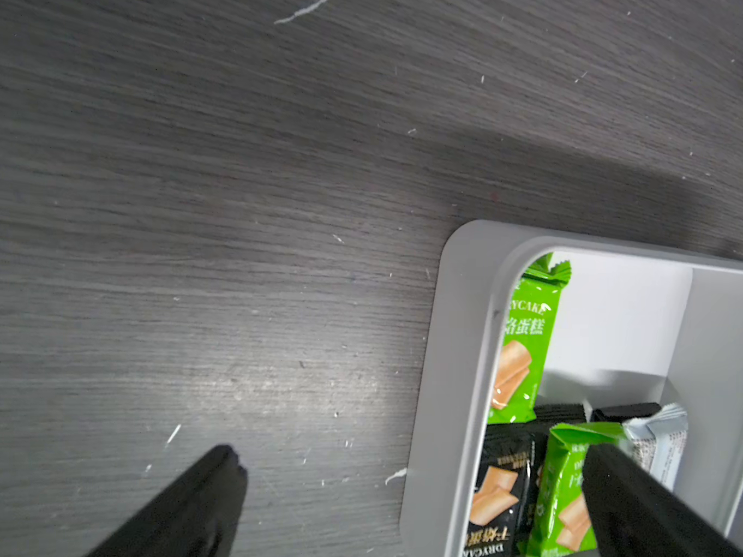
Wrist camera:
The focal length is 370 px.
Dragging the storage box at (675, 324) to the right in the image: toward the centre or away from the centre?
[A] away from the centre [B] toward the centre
[A] away from the centre
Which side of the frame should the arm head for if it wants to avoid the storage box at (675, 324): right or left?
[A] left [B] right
[A] left
